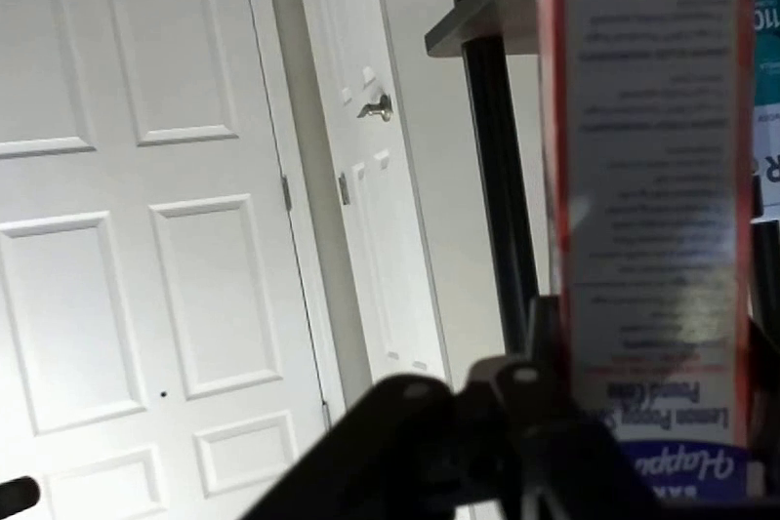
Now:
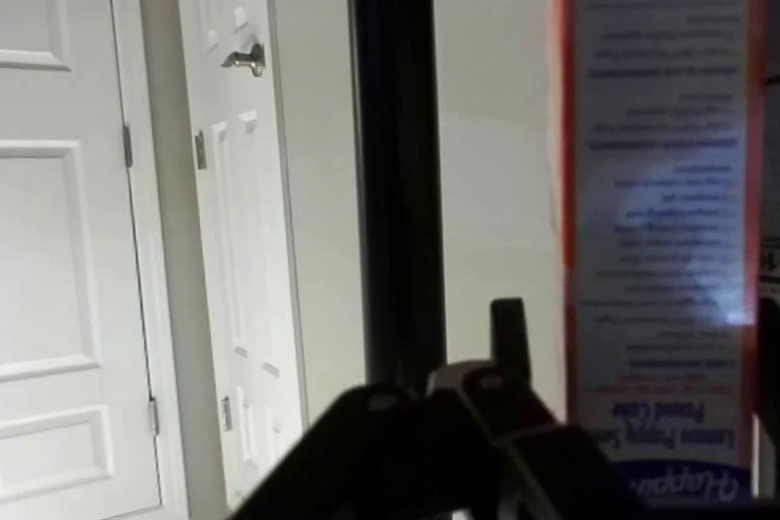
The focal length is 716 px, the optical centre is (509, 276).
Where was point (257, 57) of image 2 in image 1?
[385, 105]
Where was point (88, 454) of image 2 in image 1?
[279, 452]
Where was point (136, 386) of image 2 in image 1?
[311, 393]
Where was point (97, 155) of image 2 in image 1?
[264, 203]
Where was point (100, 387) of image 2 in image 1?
[283, 395]
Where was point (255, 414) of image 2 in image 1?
hidden
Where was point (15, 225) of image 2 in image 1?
[209, 267]
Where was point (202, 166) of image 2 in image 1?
[346, 202]
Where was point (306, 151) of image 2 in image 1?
[432, 177]
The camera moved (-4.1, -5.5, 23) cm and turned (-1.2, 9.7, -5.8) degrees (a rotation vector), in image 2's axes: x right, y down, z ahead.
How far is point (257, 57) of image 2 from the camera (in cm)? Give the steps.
Same point in image 1: (385, 105)
Lens distortion: small
With the camera's turn undone = (385, 105) rotated by (1.2, -9.7, 5.8) degrees = (274, 63)
Shift in x = 274 - 257 = 17 px
Pixels from centre = 274 - 509 = -235 px
Depth = (focal length * move right - pixels from centre * move ahead) / shift = (716 * (-4.1) - (-235) * 23) / 17 = (-2935.6 - (-5405)) / 17 = 2469.4 / 17 = 145.3 cm
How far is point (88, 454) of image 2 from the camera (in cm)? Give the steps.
Same point in image 1: (279, 452)
Lens distortion: small
With the camera's turn undone = (279, 452) rotated by (1.2, -9.7, 5.8) degrees = (120, 417)
Shift in y = 417 - 454 = -37 px
Pixels from centre = 417 - 276 = 141 px
Depth = (focal length * move down - pixels from centre * move ahead) / shift = (716 * (-5.5) - 141 * 23) / (-37) = (-3938 - 3243) / (-37) = -7181 / (-37) = 194.1 cm
